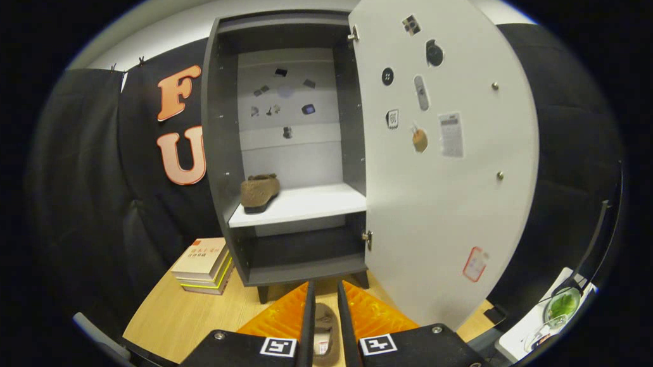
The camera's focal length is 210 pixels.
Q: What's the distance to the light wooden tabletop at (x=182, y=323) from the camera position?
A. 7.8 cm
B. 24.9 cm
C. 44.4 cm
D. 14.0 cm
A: B
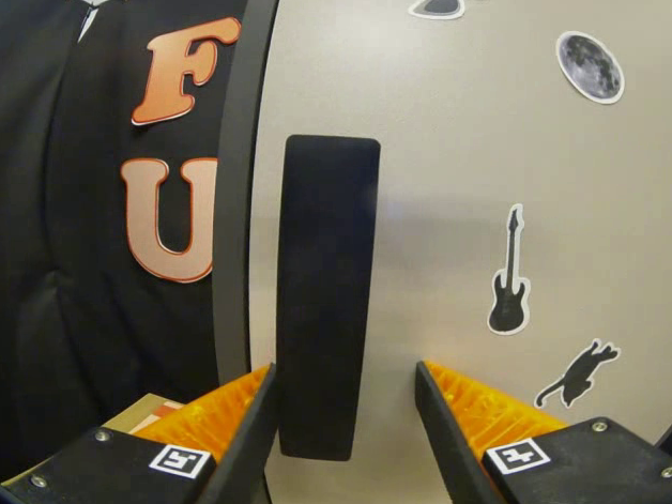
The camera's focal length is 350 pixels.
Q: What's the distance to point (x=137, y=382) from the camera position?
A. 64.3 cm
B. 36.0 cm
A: A
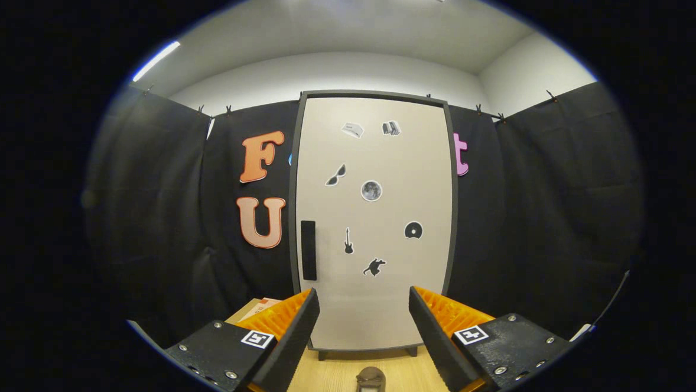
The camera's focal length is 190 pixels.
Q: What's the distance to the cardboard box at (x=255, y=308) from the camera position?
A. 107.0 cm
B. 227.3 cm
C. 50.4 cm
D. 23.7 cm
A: C
